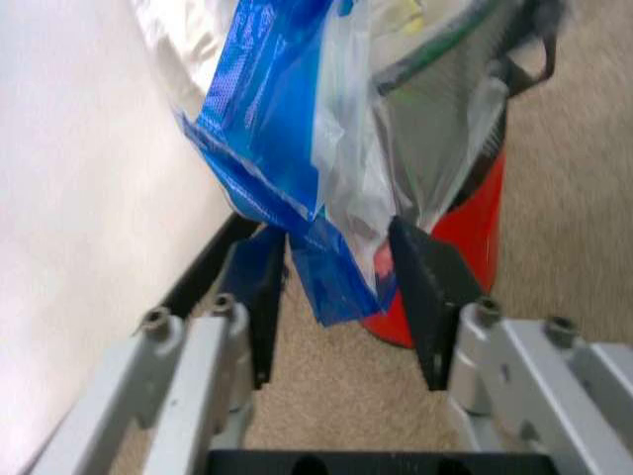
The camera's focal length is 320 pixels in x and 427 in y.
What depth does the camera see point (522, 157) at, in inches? 16.4 inches
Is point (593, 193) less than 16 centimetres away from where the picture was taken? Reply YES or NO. NO
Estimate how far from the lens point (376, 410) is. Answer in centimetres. 35.0 centimetres
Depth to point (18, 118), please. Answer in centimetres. 34.7 centimetres
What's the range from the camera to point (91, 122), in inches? 15.2 inches
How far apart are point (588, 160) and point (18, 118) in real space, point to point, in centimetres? 65.3 centimetres
